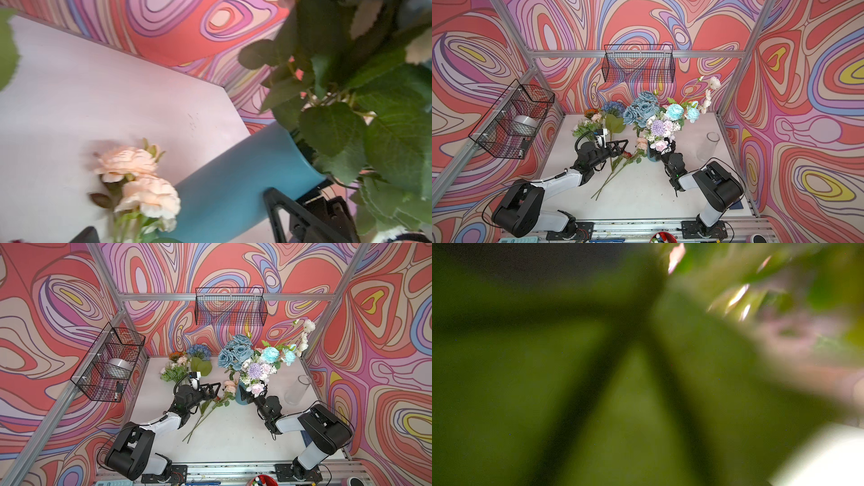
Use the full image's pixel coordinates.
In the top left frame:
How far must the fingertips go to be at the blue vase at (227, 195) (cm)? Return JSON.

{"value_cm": 15.3}

